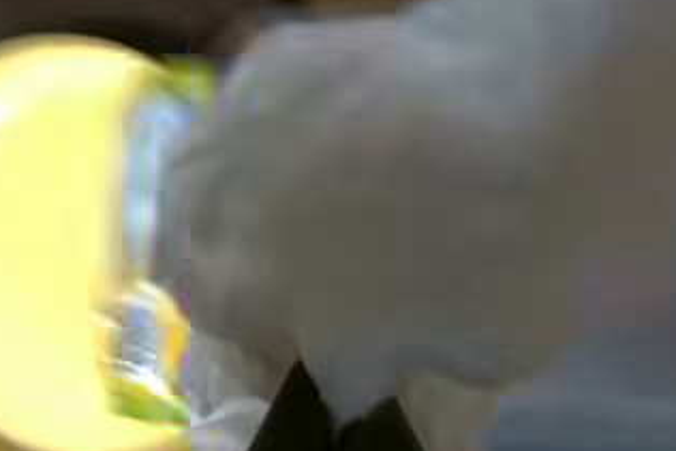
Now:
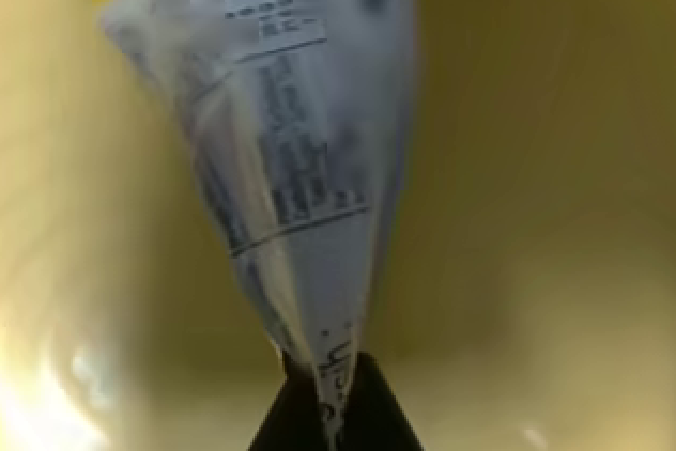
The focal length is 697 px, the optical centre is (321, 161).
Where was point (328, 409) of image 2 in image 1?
on the gripper
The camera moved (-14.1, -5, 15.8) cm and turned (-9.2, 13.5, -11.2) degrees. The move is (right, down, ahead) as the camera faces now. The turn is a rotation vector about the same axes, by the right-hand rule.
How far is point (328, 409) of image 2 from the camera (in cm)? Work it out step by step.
Same point in image 1: it moves with the camera, so can't triangulate
Depth ≈ 8.1 cm
